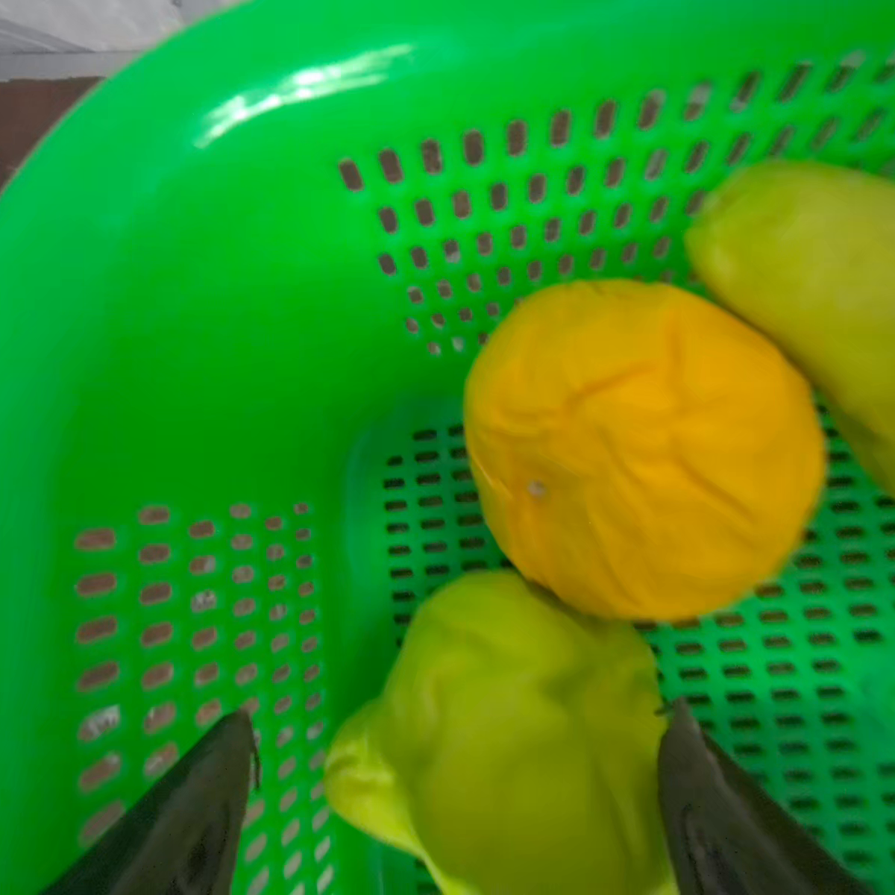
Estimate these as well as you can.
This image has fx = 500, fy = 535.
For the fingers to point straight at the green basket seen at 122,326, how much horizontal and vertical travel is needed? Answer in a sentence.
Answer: Slide 58 millimeters left and 67 millimeters up.
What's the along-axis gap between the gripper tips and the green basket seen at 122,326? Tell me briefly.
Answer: 25 millimeters forward.
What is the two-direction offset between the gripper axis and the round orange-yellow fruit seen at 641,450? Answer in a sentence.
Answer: Move the gripper 32 millimeters right and 49 millimeters up.
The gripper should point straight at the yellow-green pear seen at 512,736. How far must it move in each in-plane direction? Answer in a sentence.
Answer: Move 10 millimeters right and 9 millimeters up.
